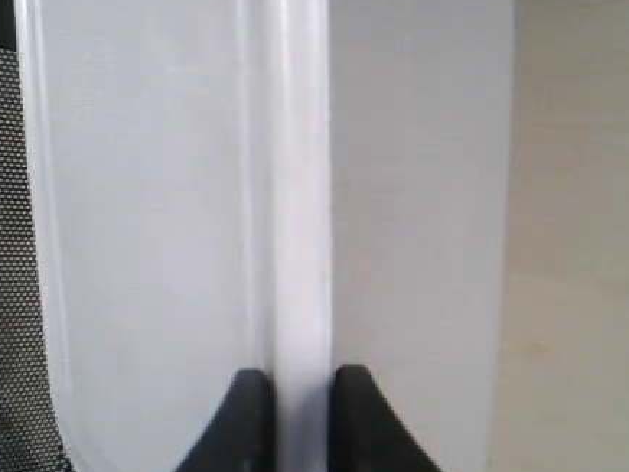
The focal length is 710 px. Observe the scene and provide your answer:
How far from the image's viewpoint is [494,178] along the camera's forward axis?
0.759 ft

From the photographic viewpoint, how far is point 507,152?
0.23 m

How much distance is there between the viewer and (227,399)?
0.10 m

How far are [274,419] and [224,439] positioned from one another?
0.02m

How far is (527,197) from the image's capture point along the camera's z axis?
8.99 inches

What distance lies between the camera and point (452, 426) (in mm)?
230

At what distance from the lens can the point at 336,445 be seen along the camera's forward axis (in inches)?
3.98

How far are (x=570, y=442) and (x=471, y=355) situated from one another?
1.51 inches

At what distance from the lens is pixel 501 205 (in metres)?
0.23

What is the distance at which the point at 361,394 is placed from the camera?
4.11 inches

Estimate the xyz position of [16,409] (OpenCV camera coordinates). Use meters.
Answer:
(-0.130, 0.076, 0.310)

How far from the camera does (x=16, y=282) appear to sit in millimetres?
308

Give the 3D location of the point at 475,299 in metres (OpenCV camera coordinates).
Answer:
(0.052, 0.021, 0.232)

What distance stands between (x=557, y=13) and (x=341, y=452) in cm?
17.5

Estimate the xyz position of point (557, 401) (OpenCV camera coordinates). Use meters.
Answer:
(0.072, 0.049, 0.214)

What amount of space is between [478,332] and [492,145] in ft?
0.20

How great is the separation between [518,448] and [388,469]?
0.511 ft
